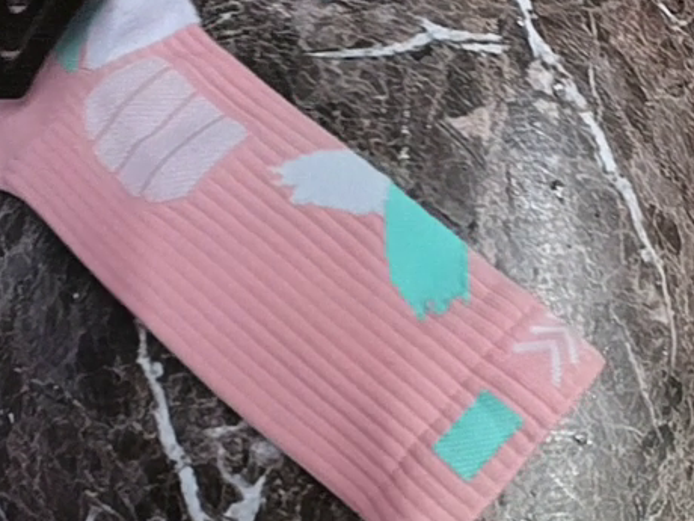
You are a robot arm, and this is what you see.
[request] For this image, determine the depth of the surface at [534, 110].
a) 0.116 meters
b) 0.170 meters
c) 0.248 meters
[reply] b
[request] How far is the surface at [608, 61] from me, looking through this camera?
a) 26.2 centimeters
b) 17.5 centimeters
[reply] b
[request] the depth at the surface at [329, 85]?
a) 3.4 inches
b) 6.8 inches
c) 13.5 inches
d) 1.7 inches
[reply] b
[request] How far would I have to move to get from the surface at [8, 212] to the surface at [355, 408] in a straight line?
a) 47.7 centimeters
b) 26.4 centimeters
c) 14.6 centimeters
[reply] c
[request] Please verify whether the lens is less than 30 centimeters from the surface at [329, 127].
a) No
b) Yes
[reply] b
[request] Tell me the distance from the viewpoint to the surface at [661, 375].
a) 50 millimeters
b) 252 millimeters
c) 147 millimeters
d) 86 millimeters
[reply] c
